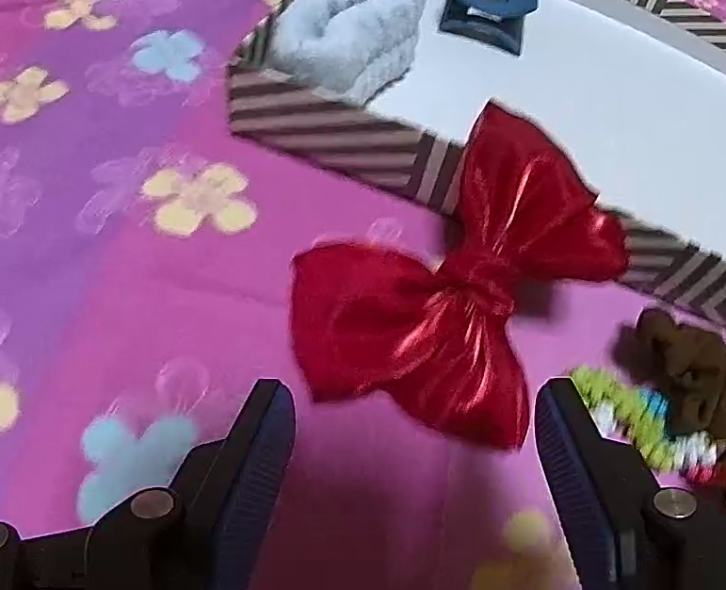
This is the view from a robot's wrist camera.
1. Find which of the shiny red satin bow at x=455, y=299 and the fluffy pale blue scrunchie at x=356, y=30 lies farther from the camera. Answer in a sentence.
Of the shiny red satin bow at x=455, y=299 and the fluffy pale blue scrunchie at x=356, y=30, the one farther from the camera is the fluffy pale blue scrunchie.
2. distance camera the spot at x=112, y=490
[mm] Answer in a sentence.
The estimated depth of the spot at x=112, y=490 from the camera is 153 millimetres.
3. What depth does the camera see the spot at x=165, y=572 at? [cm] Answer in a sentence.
The distance from the camera to the spot at x=165, y=572 is 7.1 centimetres.
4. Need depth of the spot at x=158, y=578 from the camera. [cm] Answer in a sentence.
From the lens, the spot at x=158, y=578 is about 6.9 centimetres away.
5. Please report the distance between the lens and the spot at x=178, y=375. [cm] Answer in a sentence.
The spot at x=178, y=375 has a depth from the camera of 17.5 centimetres.
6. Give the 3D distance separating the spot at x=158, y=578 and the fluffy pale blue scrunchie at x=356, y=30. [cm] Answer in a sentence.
The vector from the spot at x=158, y=578 to the fluffy pale blue scrunchie at x=356, y=30 has a length of 20.2 centimetres.
